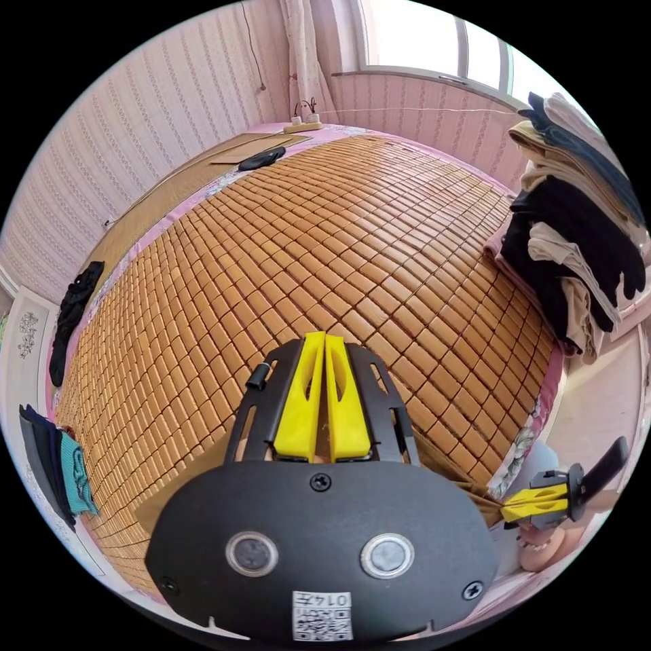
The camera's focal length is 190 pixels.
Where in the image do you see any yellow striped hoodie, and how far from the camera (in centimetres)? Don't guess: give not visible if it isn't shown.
not visible
